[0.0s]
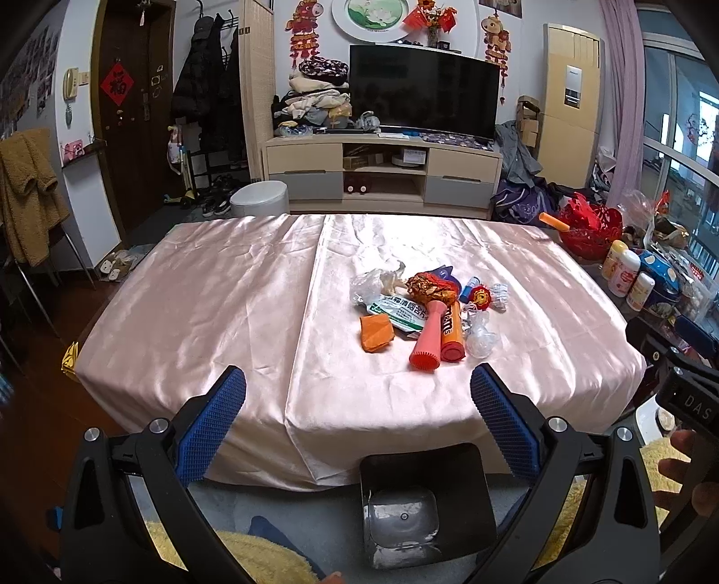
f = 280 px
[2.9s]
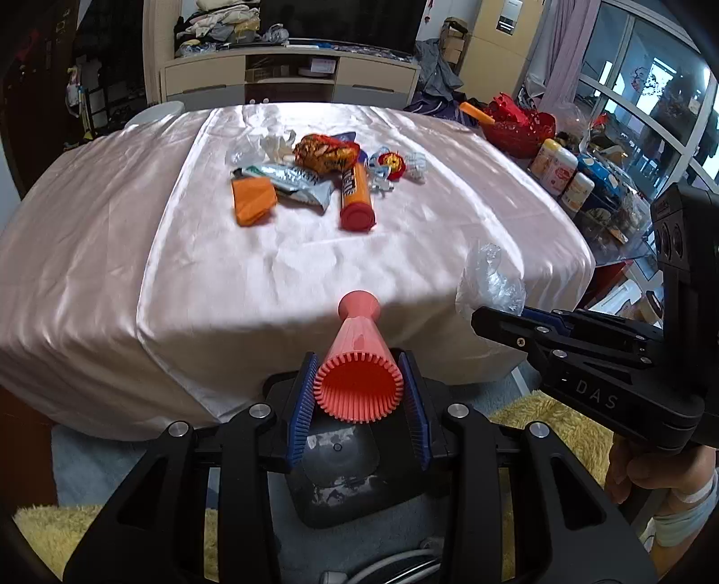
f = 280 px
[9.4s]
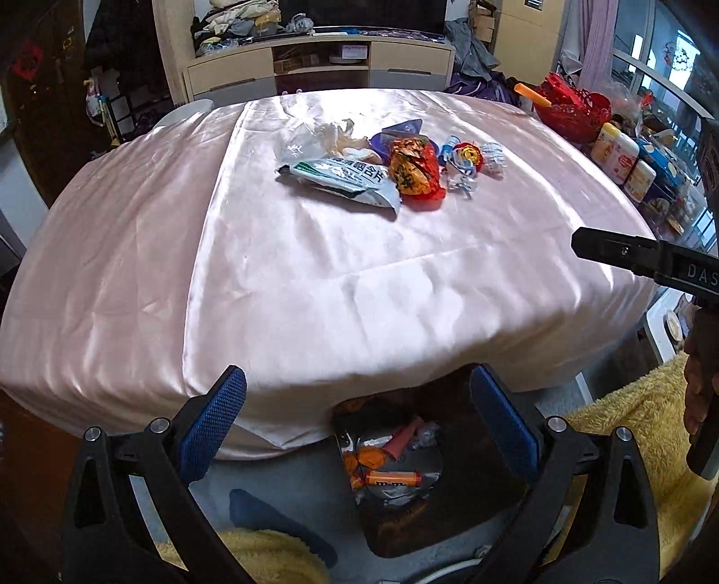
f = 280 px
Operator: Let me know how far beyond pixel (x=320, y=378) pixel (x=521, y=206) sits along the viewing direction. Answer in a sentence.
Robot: Taking pixel (x=320, y=378) as the reference, pixel (x=521, y=206) is farther away by 3.7in.
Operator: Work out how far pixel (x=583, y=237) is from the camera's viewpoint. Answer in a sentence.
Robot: Measured from the camera, pixel (x=583, y=237) is 4.8in away.
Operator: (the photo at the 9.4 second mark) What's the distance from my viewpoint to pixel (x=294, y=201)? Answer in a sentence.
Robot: The camera is separated from pixel (x=294, y=201) by 9.0in.
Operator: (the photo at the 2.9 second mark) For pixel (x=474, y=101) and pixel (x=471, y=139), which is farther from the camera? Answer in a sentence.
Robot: Comparing pixel (x=474, y=101) with pixel (x=471, y=139), the object at greater depth is pixel (x=474, y=101).
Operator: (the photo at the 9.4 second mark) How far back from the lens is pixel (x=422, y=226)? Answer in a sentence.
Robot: The camera is separated from pixel (x=422, y=226) by 8.5in.
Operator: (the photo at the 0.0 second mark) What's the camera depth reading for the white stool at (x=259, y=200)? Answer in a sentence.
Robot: The range from the camera to the white stool at (x=259, y=200) is 48.9in.
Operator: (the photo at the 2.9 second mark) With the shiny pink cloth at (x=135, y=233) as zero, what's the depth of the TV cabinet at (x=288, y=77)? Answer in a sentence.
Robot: How much farther the TV cabinet at (x=288, y=77) is than the shiny pink cloth at (x=135, y=233) from the camera: 39.6in.
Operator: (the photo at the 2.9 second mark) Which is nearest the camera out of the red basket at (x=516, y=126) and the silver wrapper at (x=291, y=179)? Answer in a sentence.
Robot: For the red basket at (x=516, y=126) versus the silver wrapper at (x=291, y=179), closer to the camera is the silver wrapper.
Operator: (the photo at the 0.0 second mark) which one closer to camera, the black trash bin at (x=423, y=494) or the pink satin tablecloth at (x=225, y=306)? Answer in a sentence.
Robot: Between the pink satin tablecloth at (x=225, y=306) and the black trash bin at (x=423, y=494), the nearer to the camera turns out to be the pink satin tablecloth.
